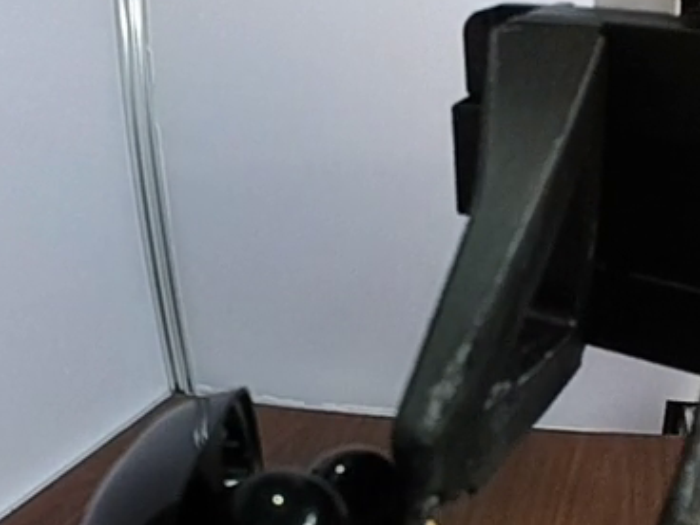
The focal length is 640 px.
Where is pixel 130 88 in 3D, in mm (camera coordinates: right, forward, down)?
(-314, 860, -252)

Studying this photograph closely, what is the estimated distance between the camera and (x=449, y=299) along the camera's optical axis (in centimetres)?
7.0

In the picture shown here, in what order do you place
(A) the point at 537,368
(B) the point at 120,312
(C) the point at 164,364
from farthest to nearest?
(C) the point at 164,364 → (B) the point at 120,312 → (A) the point at 537,368

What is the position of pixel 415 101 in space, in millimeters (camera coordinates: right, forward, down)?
(78, 743, -191)

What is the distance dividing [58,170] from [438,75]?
0.48 meters

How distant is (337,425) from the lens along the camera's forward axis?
78.4cm

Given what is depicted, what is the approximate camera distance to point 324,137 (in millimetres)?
797

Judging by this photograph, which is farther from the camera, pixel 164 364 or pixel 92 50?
pixel 164 364

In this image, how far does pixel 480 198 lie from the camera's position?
0.255 feet

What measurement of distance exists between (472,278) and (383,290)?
29.59 inches

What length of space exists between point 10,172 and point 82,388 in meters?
0.30

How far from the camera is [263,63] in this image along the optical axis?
0.80 m

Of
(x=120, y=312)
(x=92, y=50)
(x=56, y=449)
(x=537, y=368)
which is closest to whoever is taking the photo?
(x=537, y=368)

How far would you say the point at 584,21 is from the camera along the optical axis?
9.7cm

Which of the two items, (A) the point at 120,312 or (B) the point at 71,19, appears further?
(A) the point at 120,312

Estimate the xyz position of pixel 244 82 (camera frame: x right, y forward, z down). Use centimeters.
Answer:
(-14.0, 81.9, -23.9)

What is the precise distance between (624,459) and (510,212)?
2.141 feet

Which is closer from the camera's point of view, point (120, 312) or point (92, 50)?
point (92, 50)

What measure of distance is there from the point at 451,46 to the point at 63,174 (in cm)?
50.5

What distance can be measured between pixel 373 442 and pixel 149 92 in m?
0.57

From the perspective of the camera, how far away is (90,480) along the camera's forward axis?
0.68 meters

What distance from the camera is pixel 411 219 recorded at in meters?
0.78

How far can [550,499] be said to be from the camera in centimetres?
57.5
